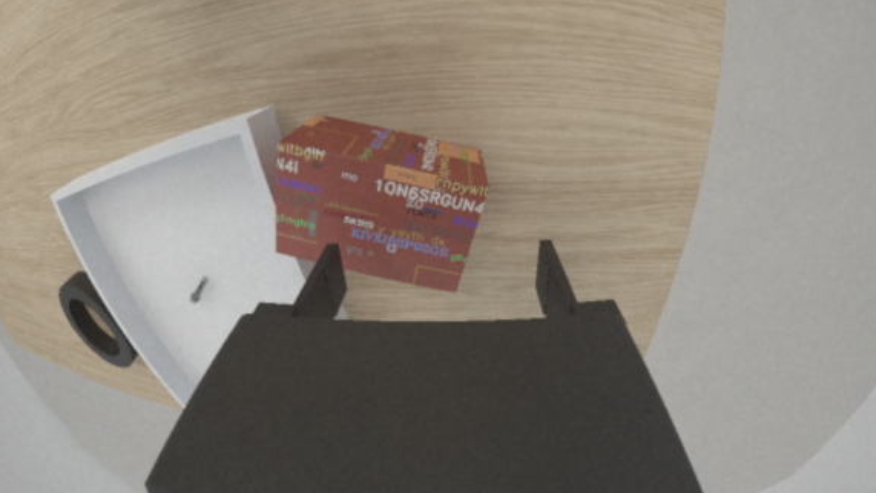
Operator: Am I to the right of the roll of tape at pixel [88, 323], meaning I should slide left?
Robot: yes
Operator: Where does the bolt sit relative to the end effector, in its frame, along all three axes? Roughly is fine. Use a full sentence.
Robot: You'd move 18 cm to the left, 6 cm down and 5 cm forward.
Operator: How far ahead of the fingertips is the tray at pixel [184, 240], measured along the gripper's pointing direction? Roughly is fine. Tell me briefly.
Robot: 6 cm along the approach axis.
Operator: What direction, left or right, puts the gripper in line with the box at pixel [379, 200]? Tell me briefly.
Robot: Left, no doubt.
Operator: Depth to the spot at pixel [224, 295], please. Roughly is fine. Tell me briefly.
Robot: The depth is 24 cm.
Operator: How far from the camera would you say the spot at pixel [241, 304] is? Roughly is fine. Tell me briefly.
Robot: Somewhere near 24 cm.
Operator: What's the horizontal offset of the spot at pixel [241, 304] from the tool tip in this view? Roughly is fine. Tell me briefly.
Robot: Best guess: 15 cm to the left.
